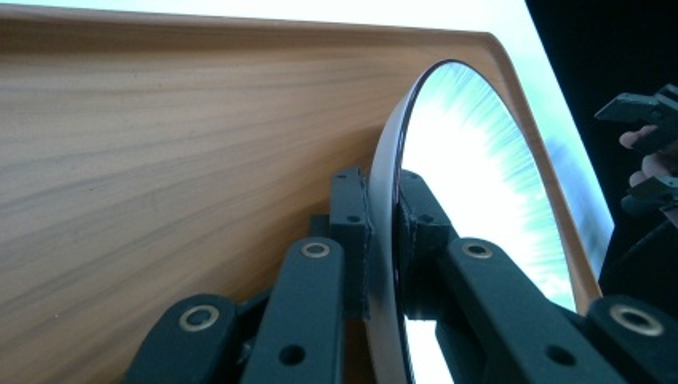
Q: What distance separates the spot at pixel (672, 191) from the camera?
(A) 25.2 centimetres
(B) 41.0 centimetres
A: (A)
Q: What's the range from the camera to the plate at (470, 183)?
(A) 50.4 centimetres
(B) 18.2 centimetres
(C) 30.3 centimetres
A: (B)
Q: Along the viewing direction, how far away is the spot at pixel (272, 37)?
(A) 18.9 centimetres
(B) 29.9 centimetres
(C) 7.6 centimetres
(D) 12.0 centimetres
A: (D)
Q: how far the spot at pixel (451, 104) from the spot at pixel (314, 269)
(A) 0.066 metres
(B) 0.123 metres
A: (B)
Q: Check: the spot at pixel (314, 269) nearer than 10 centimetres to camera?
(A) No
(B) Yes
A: (B)
